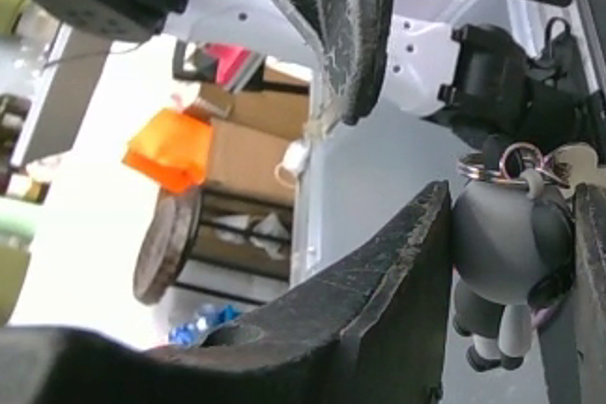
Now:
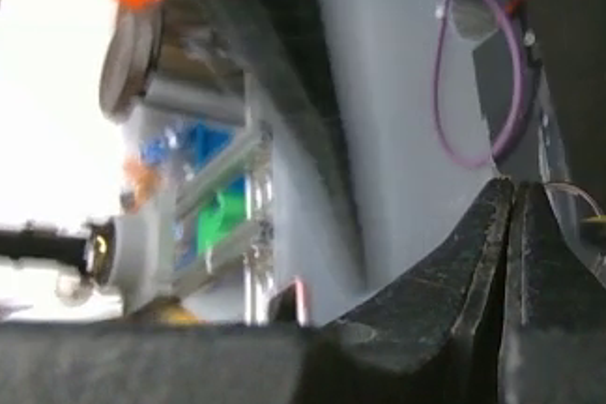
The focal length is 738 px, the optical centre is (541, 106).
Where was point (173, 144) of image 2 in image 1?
[201, 326]
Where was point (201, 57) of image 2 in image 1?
[235, 239]
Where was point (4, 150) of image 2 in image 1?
hidden
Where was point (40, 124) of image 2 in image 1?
[72, 310]
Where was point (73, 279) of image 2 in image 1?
out of view
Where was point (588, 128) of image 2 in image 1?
moved
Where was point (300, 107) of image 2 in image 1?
moved
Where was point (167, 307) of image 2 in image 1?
out of view
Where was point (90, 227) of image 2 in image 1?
out of view
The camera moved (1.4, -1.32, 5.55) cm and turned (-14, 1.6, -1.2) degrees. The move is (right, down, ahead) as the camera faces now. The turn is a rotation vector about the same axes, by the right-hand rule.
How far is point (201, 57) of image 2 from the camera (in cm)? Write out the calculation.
In image 1: (235, 239)
Lens distortion: small
With the camera's turn undone = (235, 239) rotated by (14, -1.6, 1.2) degrees = (214, 51)
Shift in x = 214 - 201 = 13 px
Pixels from centre = 214 - 541 = -327 px
Depth = (focal length * move right - pixels from centre * move ahead) / shift = (738 * 1.4 - (-327) * 5.55) / 13 = (1033.2 - (-1814.85)) / 13 = 2848.05 / 13 = 219.1 cm
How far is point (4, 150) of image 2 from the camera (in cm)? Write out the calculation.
In image 1: hidden, so can't triangulate
Depth by eye: about 204.4 cm
